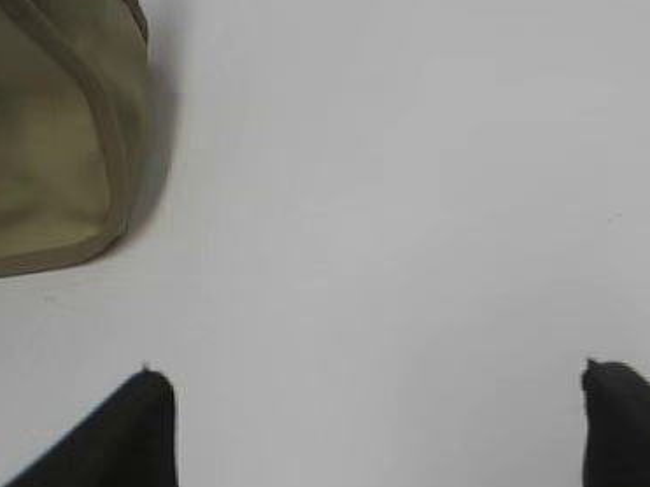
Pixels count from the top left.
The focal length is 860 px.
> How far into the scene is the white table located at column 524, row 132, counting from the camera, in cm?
42.0
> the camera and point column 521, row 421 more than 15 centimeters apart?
yes
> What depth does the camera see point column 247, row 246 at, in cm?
41.3
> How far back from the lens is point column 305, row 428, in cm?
35.6
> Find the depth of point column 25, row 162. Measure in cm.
39.9
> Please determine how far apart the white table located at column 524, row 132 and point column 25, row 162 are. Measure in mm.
234
